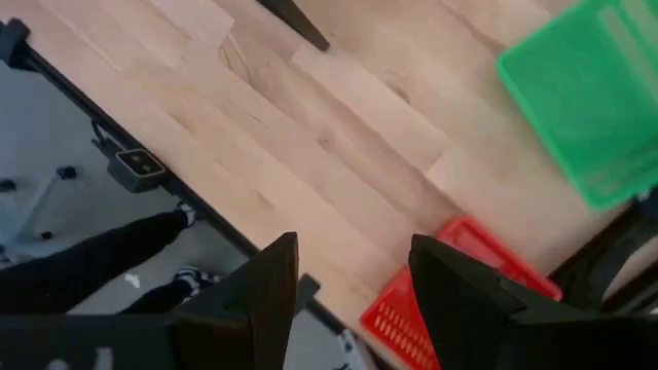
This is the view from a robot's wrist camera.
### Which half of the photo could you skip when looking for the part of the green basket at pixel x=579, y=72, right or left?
left

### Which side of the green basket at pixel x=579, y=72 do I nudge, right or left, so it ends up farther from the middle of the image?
left

